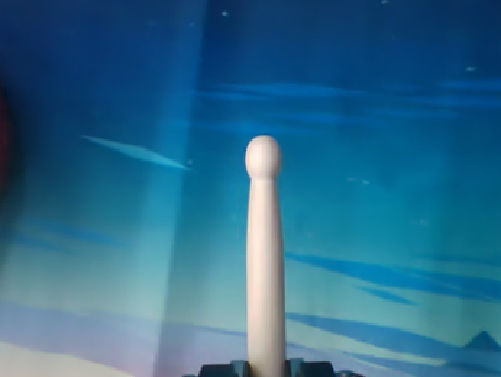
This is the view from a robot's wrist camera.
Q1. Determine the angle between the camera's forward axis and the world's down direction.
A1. 1°

